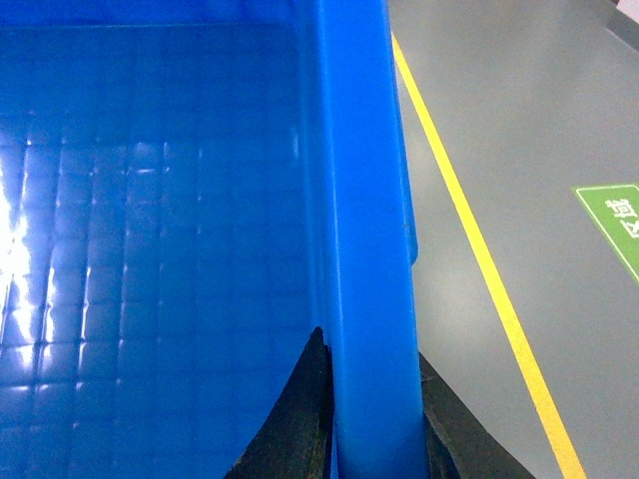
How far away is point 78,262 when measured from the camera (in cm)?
23.6

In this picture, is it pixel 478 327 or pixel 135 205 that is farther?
pixel 478 327

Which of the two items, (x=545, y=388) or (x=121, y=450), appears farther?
(x=545, y=388)

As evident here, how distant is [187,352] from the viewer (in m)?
0.225

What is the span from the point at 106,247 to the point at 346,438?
21.8cm

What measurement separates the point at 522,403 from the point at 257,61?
3.932 ft

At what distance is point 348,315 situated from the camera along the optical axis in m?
0.076

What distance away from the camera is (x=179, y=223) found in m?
0.243

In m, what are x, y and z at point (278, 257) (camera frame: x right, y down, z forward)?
(-0.029, 0.005, 0.239)

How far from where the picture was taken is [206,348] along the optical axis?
22.6 cm

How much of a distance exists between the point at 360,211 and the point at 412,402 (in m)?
0.037

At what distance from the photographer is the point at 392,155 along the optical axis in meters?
0.083

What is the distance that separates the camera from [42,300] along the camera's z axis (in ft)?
0.755

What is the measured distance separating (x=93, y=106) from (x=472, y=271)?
127.1 centimetres

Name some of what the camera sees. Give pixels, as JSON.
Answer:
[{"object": "green floor marking", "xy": [615, 221]}]

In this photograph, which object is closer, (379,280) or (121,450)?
(379,280)

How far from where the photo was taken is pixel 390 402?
0.072 meters

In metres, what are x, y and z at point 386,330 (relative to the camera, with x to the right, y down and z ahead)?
(0.011, 0.016, 0.076)
